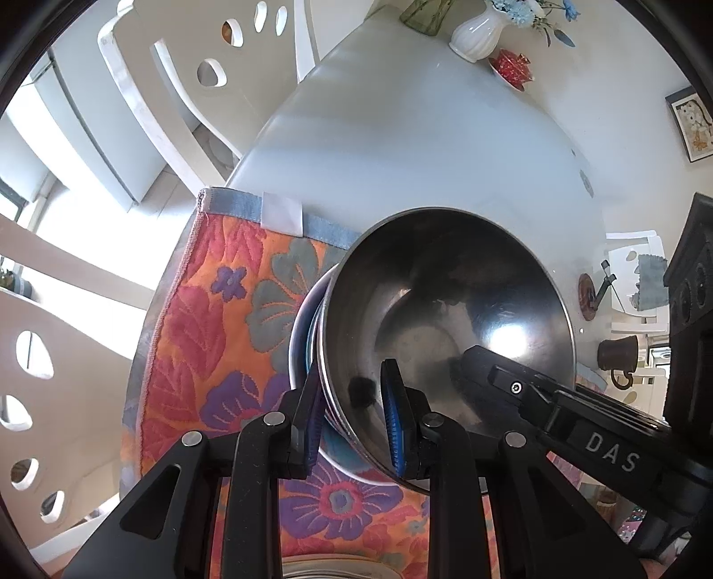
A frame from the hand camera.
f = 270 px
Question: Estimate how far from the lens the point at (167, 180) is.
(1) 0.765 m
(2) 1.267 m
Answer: 1

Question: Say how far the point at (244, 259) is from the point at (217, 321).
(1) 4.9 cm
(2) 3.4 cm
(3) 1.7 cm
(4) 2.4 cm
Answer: 1

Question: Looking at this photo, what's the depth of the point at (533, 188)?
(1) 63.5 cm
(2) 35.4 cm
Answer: 2

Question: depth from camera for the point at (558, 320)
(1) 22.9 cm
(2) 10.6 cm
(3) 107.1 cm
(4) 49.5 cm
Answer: 2

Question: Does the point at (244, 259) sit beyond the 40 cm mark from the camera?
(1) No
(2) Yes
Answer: 1

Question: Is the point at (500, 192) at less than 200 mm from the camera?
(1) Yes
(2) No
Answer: 2

